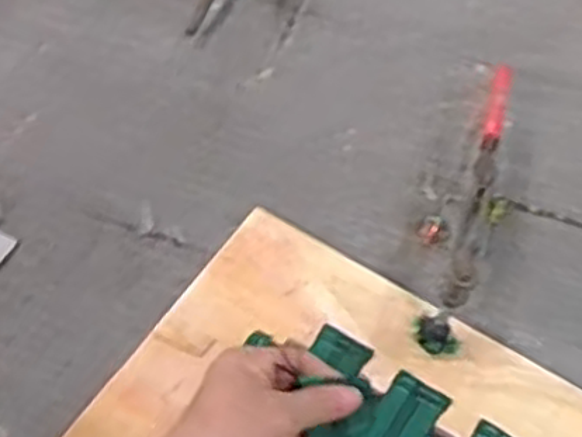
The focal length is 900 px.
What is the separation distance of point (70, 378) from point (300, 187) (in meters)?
0.295

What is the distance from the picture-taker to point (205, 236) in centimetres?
83.0

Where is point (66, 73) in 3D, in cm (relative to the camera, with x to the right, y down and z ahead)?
(-24.0, -15.4, 95.4)

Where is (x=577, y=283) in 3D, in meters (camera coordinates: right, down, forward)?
(0.258, 0.059, 0.828)

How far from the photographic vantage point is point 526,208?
0.886 metres

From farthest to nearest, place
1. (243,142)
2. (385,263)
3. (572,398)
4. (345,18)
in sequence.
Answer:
(345,18), (243,142), (385,263), (572,398)

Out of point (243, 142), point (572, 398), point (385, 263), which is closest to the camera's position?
point (572, 398)

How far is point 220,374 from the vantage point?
572 millimetres

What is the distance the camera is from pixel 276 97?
3.151 feet

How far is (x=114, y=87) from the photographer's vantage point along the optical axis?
3.105 ft

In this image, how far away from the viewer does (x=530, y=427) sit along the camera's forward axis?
28.53 inches

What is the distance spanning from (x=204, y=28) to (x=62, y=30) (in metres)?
0.158

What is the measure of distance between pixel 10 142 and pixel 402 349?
17.33 inches

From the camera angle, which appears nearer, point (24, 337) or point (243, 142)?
point (24, 337)

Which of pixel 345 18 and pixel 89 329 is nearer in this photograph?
pixel 89 329

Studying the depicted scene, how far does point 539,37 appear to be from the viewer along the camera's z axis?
1.041m

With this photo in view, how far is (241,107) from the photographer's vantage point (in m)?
0.947

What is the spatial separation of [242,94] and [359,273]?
0.262m

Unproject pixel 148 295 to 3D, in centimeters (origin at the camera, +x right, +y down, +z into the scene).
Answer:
(-12.7, 6.9, 78.8)

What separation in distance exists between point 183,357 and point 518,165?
405 mm

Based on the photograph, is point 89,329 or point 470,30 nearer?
point 89,329

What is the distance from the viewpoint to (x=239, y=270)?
799 millimetres

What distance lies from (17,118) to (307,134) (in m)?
0.297
